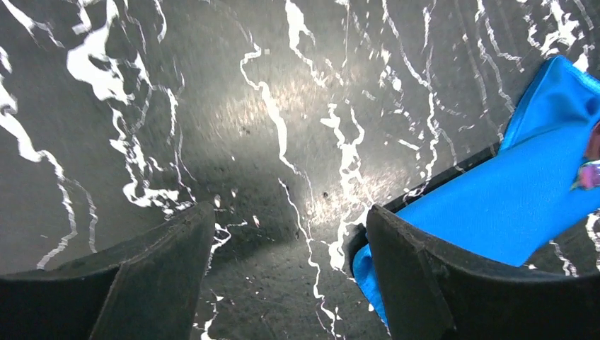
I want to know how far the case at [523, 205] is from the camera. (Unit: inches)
8.8 inches
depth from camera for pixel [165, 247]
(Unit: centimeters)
9.4 centimeters
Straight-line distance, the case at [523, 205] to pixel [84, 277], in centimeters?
26.6 centimeters
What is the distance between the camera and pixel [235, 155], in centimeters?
20.0 centimeters
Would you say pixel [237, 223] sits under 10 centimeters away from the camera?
no
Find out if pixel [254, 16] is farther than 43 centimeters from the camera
no
